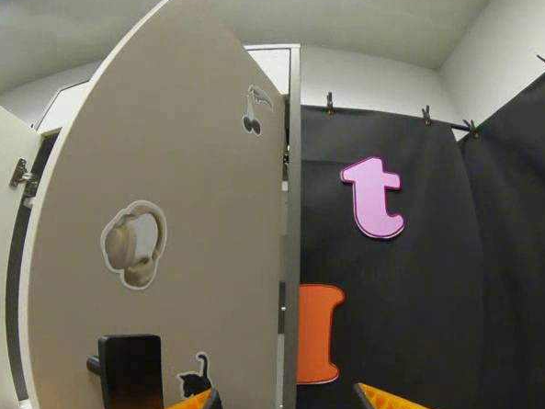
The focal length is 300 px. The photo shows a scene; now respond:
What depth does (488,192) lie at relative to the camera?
779 millimetres

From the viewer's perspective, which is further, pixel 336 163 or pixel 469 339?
pixel 336 163

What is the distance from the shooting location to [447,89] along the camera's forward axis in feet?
5.468

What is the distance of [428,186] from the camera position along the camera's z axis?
2.782ft

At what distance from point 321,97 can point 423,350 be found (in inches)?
60.03

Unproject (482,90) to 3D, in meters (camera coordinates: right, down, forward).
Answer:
(1.216, -0.843, 1.300)

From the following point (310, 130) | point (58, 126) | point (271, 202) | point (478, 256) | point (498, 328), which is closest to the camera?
point (271, 202)

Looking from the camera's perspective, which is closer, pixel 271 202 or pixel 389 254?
pixel 271 202

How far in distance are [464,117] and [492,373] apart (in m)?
1.611

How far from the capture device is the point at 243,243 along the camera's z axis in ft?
0.890

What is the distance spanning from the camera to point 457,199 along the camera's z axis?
815mm

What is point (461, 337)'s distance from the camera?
2.011ft

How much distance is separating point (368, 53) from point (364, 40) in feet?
0.464

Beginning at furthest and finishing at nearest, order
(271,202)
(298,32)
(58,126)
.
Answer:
(298,32)
(58,126)
(271,202)

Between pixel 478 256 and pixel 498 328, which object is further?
pixel 478 256

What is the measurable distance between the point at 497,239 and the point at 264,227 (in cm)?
78.2

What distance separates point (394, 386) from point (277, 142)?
0.738 meters

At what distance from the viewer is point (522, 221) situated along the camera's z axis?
61.5cm

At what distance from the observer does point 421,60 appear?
1.771m

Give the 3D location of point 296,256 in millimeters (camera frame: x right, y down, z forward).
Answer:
(28, 68, 334)

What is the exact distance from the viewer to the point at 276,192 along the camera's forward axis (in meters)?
0.360

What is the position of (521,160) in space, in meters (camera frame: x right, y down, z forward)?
(0.742, -0.196, 0.647)

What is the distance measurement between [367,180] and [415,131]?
1.178 feet
